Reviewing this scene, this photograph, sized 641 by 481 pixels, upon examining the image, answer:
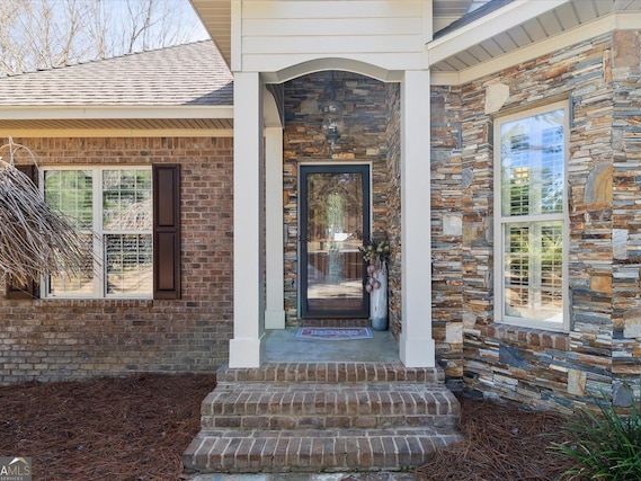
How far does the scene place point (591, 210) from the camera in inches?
114

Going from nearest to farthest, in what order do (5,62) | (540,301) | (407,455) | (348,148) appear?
(407,455), (540,301), (348,148), (5,62)

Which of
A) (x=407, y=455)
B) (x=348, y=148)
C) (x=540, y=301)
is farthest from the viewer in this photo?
(x=348, y=148)

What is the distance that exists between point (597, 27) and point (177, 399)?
471 cm

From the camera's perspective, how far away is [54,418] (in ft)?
11.9

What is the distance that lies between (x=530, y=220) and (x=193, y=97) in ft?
11.9

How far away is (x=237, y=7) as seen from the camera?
334cm

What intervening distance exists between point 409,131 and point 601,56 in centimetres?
140

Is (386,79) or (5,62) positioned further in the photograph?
(5,62)

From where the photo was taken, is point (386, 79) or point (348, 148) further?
point (348, 148)

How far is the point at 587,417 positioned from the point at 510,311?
93 centimetres

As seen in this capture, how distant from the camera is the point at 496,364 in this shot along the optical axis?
3432mm

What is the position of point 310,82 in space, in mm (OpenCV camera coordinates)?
(-128, -1988, 5077)

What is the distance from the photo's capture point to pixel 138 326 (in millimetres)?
4728

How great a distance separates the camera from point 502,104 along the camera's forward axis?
337cm

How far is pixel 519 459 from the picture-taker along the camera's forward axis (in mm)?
2531

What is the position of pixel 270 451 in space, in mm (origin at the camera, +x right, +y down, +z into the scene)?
(-321, 1363, 2609)

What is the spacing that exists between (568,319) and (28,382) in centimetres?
562

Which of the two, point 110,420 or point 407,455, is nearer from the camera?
point 407,455

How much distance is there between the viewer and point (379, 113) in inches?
199

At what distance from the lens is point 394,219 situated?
4.40 m

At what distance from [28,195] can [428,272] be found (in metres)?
3.15

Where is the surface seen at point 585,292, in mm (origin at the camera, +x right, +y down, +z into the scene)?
(1909, 373, 2909)
